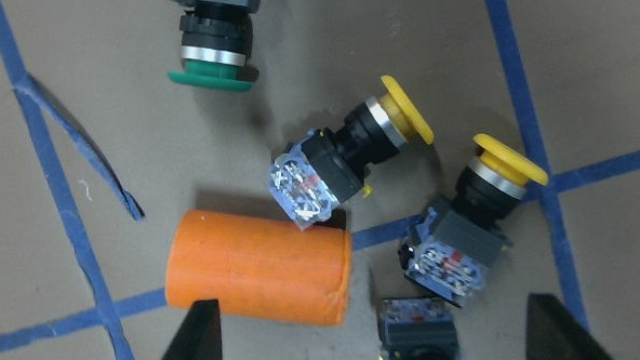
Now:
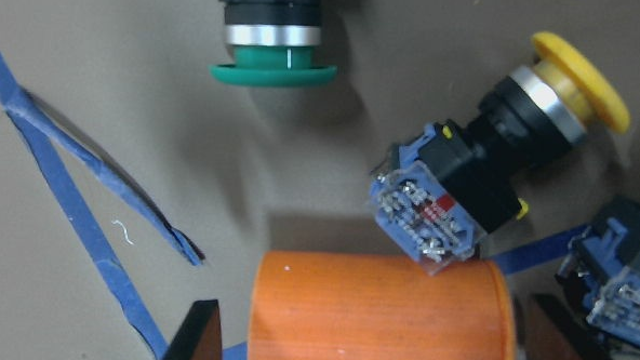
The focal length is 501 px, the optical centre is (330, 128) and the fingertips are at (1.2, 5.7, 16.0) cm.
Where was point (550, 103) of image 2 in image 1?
[383, 120]
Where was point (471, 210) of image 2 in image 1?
[330, 186]
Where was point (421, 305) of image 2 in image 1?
[290, 247]
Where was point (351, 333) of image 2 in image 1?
[240, 261]
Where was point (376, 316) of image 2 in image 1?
[259, 252]
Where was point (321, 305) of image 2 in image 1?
[222, 241]
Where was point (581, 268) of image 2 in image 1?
[412, 244]
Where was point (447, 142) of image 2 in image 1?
[320, 139]
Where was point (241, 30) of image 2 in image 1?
[191, 50]
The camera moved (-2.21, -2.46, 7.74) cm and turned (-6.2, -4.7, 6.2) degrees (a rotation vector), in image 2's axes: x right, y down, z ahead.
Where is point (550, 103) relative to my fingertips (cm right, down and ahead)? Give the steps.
Match in image 1: (383, 120)
Lens distortion: small
Corrected for the turn = (383, 120) rotated by (6.2, 4.7, -6.2) degrees = (421, 57)
Disparity in x = 421 - 550 = -129 px
Pixels from centre = 421 - 330 = 91 px
Depth = (focal length * move right - pixels from centre * move ahead) / disparity = (501 * (-2.21) - 91 * 7.74) / (-129) = (-1107.21 - 704.34) / (-129) = -1811.55 / (-129) = 14.0 cm
Right of the camera = (x - centre x) * depth / focal length = (550 - 330) * 14.0 / 501 = 6.1 cm
Down from the camera = (y - centre y) * depth / focal length = (103 - 128) * 14.0 / 501 = -0.7 cm
From the fingertips = (right, down, depth) - fingertips = (6.1, -0.7, 14.0) - (1.2, 5.7, 16.0) = (4.9, -6.4, -2.0) cm
Would closing now pinch that exact spot? no
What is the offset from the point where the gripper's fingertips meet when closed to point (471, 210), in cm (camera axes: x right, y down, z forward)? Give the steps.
Match in image 1: (330, 186)
Lens distortion: small
Corrected for the turn = (330, 186) rotated by (6.2, 4.7, -6.2) degrees = (374, 129)
Disparity in x = 374 - 471 = -97 px
Pixels from centre = 374 - 330 = 44 px
Depth = (focal length * move right - pixels from centre * move ahead) / disparity = (501 * (-2.21) - 44 * 7.74) / (-97) = (-1107.21 - 340.56) / (-97) = -1447.77 / (-97) = 14.9 cm
Right of the camera = (x - centre x) * depth / focal length = (471 - 330) * 14.9 / 501 = 4.2 cm
Down from the camera = (y - centre y) * depth / focal length = (210 - 128) * 14.9 / 501 = 2.4 cm
From the fingertips = (right, down, depth) - fingertips = (4.2, 2.4, 14.9) - (1.2, 5.7, 16.0) = (3.0, -3.3, -1.1) cm
Would closing now pinch that exact spot? no
